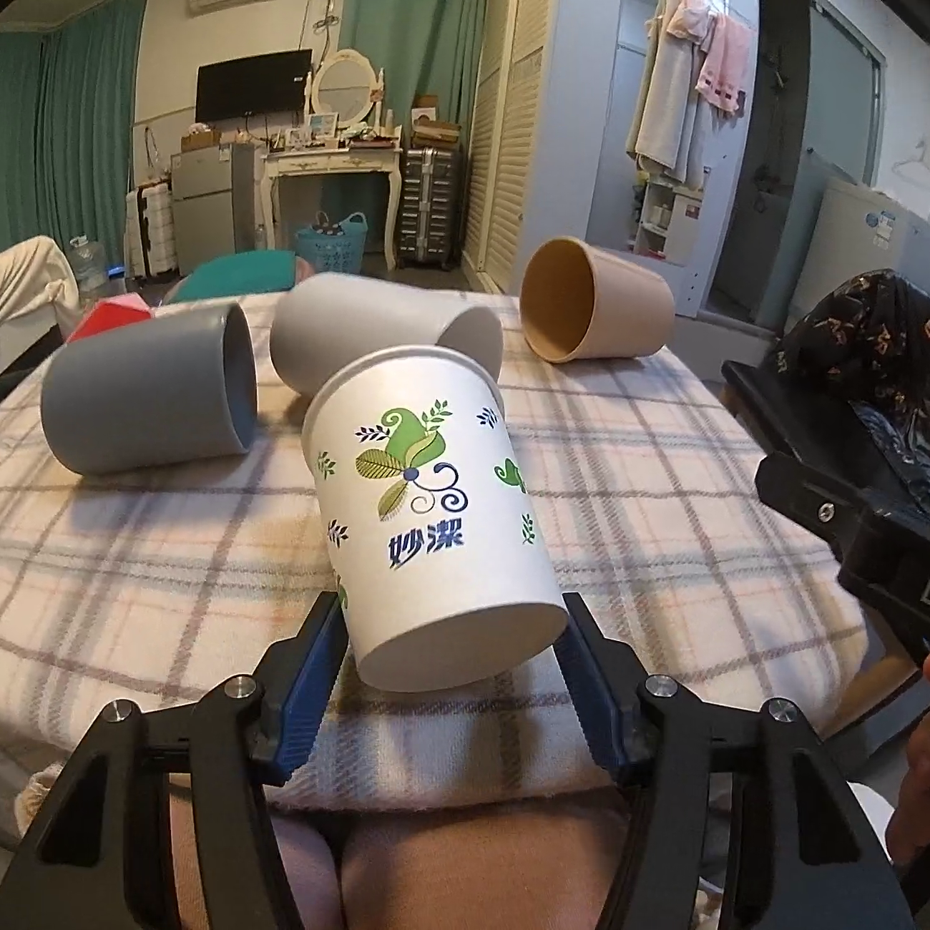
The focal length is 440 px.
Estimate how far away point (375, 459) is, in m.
0.105
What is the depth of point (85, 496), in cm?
16.3
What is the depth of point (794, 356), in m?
0.578
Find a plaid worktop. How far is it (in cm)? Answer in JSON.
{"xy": [644, 501], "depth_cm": 19.2}
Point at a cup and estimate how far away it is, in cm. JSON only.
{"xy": [431, 516], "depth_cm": 9.5}
